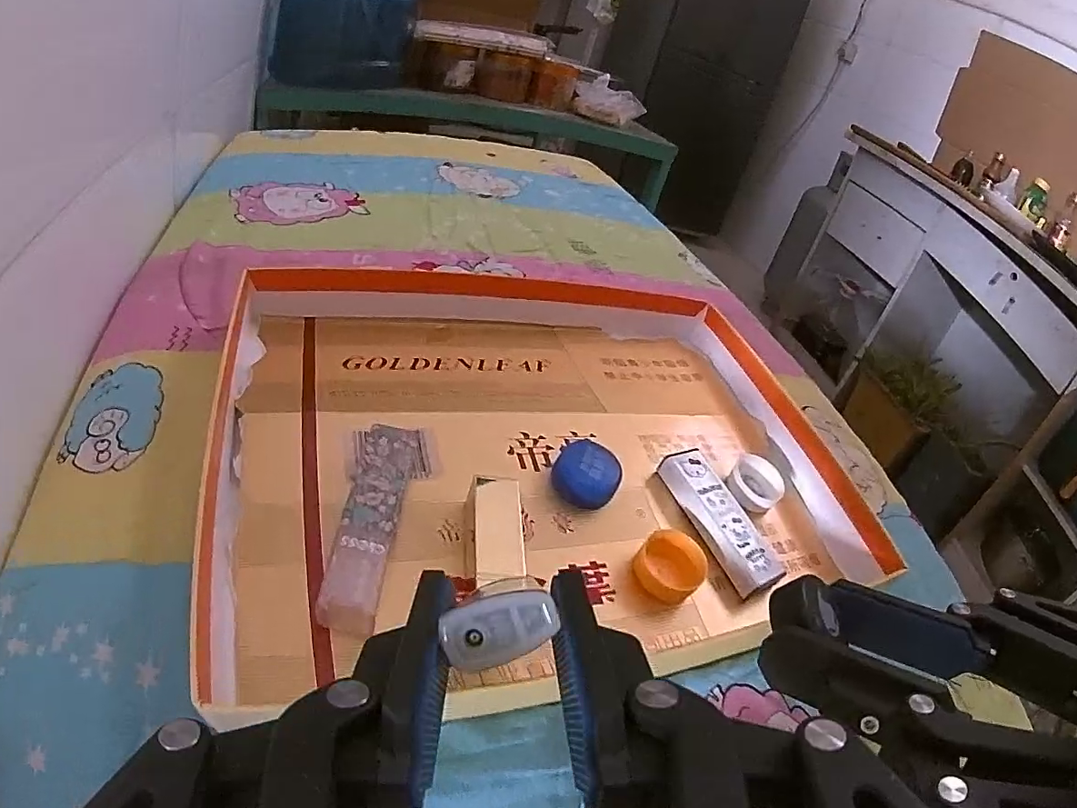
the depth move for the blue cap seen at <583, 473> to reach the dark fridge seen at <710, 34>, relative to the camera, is farther
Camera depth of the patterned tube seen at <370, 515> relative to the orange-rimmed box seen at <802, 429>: closer.
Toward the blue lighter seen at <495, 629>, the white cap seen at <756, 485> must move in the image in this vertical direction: down.
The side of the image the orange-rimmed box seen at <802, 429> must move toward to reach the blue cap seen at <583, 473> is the left.
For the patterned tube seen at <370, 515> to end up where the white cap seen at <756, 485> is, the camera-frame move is 17.7 centimetres to the right, 0.3 centimetres up and 8.2 centimetres forward.
